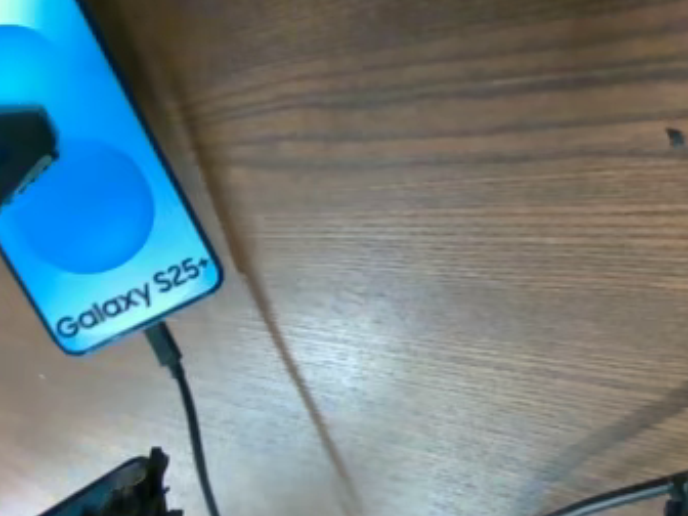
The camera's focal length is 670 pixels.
### Need depth of the spot at column 654, row 269 from the camera. In centimeters, please. Tell me briefly.
The spot at column 654, row 269 sits about 17 cm away.

### camera distance: the spot at column 240, row 328 less than the spot at column 373, row 226? Return a boolean.
False

### How far is the spot at column 596, row 428 away from the spot at column 373, row 226 (centimeters)? Tell me briefly.
approx 10 cm

